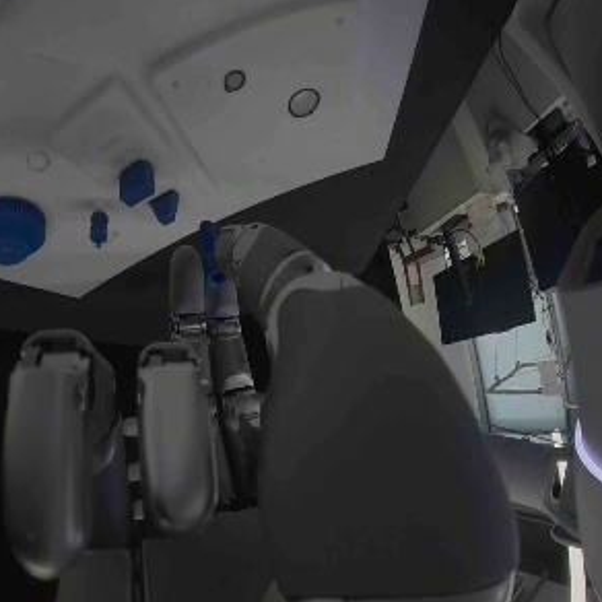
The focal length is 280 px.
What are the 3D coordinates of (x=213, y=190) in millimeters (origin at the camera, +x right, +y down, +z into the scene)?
(-77, -80, 235)

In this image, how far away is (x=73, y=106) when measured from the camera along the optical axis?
10.8cm

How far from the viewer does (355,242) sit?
0.513m

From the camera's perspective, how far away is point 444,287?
5.044ft

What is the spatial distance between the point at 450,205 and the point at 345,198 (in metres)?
1.157

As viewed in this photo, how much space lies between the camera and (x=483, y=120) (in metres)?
0.891

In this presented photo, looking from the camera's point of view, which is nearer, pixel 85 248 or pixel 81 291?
pixel 85 248

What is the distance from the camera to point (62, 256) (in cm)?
20.9

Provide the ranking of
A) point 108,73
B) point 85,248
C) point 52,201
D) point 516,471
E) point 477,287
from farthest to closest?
point 477,287, point 516,471, point 85,248, point 52,201, point 108,73

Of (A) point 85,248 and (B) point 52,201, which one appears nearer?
(B) point 52,201

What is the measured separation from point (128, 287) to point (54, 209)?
0.607 feet

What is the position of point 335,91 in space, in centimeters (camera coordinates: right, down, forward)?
(2.5, -11.8, 17.7)

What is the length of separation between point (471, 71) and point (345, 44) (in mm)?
129

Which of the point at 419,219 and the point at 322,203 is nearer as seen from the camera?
the point at 322,203

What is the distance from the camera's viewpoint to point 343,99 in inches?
7.33

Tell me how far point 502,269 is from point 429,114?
132.1 centimetres

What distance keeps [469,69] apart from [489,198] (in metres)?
1.255

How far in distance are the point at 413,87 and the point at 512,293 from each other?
4.440 ft

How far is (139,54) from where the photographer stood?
0.108 metres

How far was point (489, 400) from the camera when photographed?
3556mm

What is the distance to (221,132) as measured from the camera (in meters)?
0.177

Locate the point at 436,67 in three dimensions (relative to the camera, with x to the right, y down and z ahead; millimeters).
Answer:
(105, -148, 177)

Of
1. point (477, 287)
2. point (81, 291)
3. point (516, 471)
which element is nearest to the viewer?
point (81, 291)
